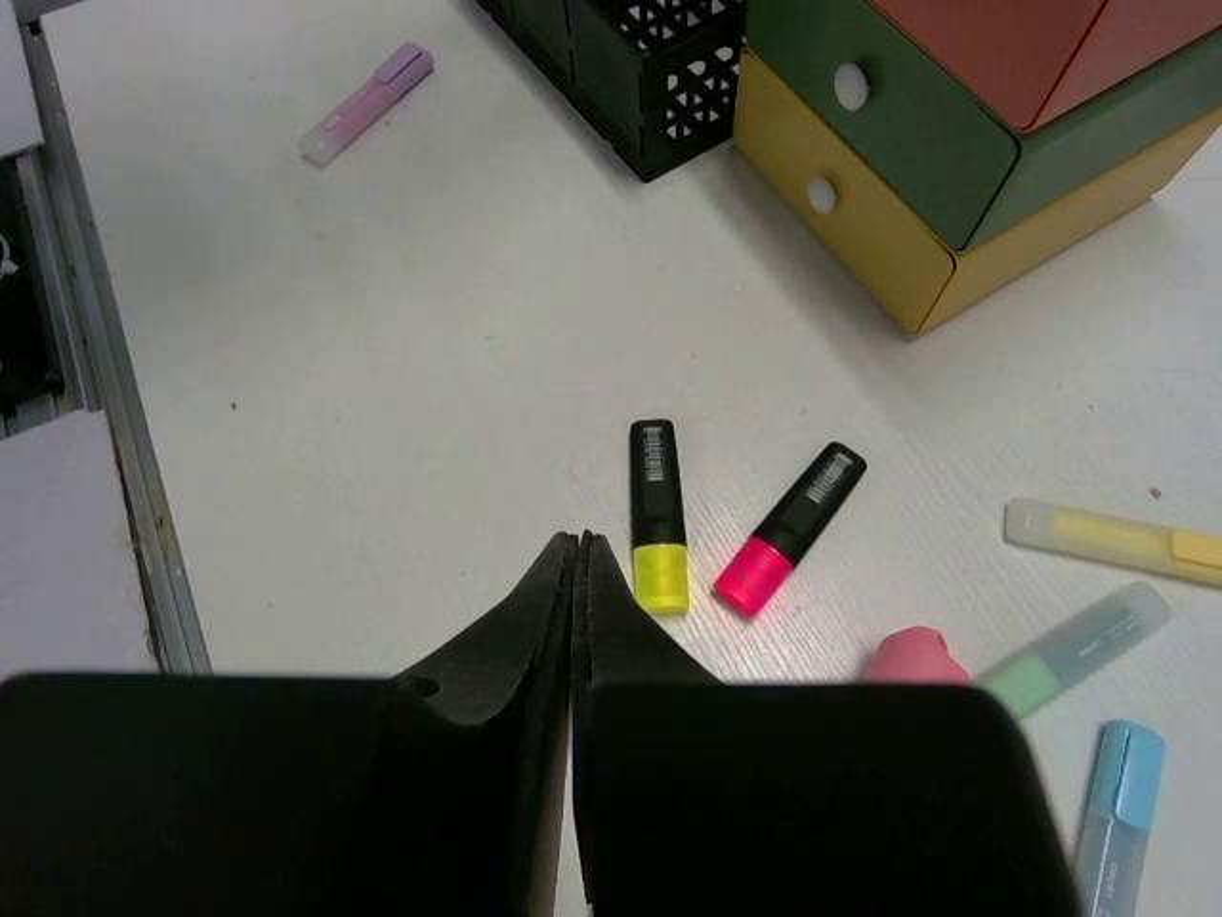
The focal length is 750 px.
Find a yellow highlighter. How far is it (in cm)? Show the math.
Pixel: (659, 533)
Endpoints: (652, 420), (662, 613)
Size in pixels = sqrt((662 - 652)**2 + (613 - 420)**2) = 193 px
Real size ~ 10.5 cm
Depth = focal length * real size / size in pixels = 750 * 10.5 / 193 = 40.8 cm
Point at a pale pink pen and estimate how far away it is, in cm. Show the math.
Pixel: (396, 77)
Endpoints: (306, 157), (425, 52)
Size in pixels = sqrt((425 - 306)**2 + (157 - 52)**2) = 159 px
Real size ~ 11.5 cm
Depth = focal length * real size / size in pixels = 750 * 11.5 / 159 = 54.2 cm
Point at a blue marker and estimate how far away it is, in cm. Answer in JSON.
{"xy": [1127, 778], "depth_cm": 32.5}
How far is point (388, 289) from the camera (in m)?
0.467
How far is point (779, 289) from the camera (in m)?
0.453
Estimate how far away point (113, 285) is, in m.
0.480
